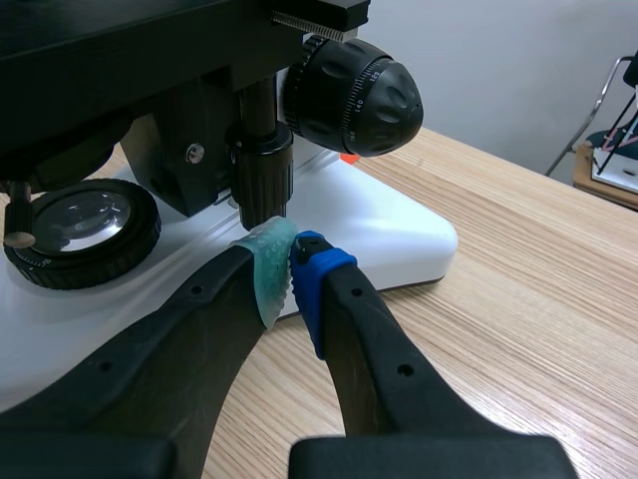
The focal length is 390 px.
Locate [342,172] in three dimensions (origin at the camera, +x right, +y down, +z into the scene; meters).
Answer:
(0.011, -0.044, 0.263)

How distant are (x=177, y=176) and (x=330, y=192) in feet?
0.324

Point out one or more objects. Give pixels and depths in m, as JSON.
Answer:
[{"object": "hanging stage knob", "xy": [262, 166], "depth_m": 0.152}, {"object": "round light lens", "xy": [85, 224], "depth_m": 0.179}]

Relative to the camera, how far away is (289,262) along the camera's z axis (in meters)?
0.125

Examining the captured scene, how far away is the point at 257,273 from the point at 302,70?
0.376ft

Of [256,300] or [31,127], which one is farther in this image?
[256,300]

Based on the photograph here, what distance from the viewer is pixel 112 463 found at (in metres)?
0.044

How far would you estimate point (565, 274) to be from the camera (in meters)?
0.290

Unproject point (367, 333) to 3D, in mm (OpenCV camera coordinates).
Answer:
(8, 19, 77)

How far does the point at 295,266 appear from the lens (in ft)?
0.388

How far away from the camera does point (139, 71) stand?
9.5 centimetres

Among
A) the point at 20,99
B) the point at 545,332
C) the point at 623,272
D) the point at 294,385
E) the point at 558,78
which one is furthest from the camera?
the point at 558,78

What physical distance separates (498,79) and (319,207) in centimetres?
112.4

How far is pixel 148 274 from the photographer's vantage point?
7.11 inches

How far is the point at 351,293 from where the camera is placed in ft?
0.301

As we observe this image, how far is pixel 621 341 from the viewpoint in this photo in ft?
0.829

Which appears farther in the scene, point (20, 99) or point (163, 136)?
point (163, 136)

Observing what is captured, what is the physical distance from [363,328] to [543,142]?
52.20 inches
